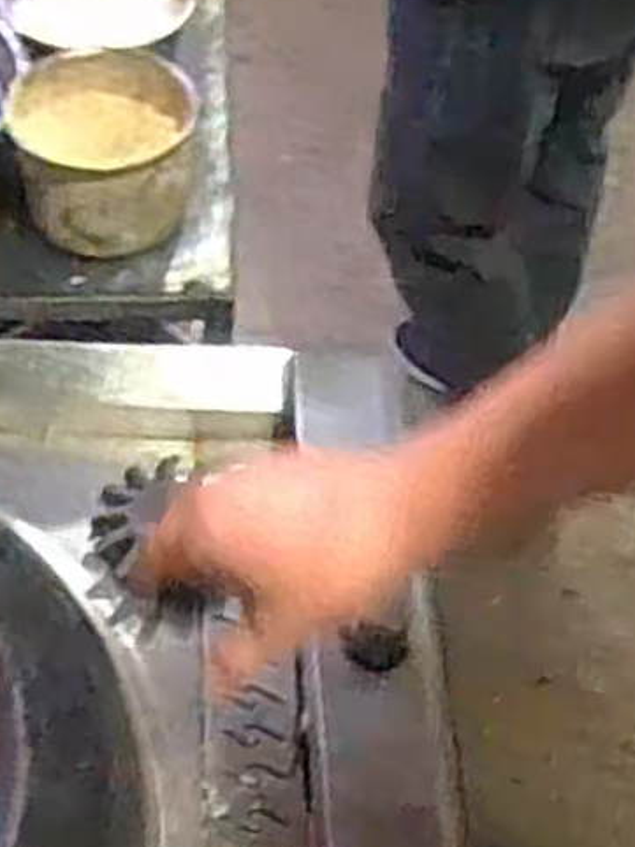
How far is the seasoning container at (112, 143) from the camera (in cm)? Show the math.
Edge pixels: (101, 50), (100, 261)
True span ~ 14.2 cm
Span in pixels = sqrt((101 - 100)**2 + (261 - 50)**2) = 211 px
Focal length ~ 1210 px
Distance from the camera = focal length * true span / span in pixels = 1210 * 14.2 / 211 = 81.4 cm
